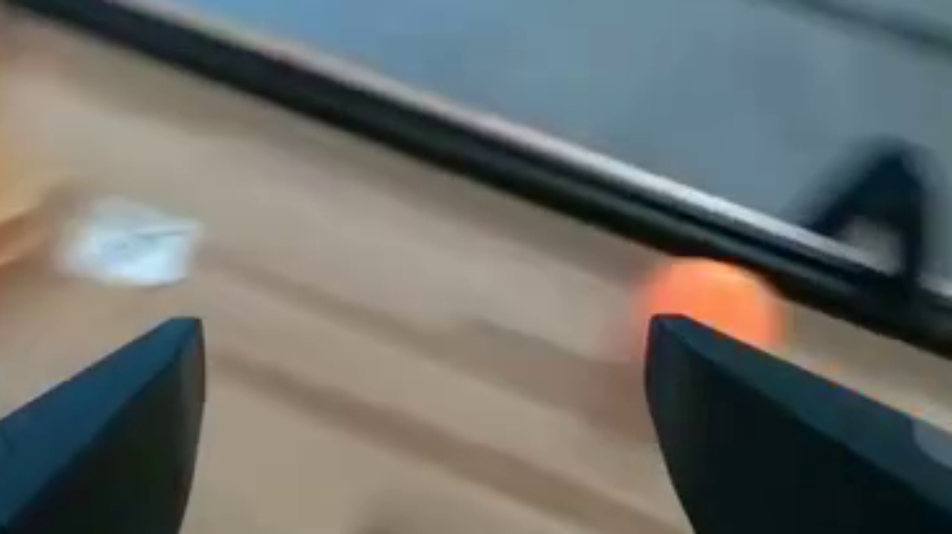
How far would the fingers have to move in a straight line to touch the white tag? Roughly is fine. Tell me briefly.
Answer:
From the fingertips, the distance to the white tag comes to 12 inches.
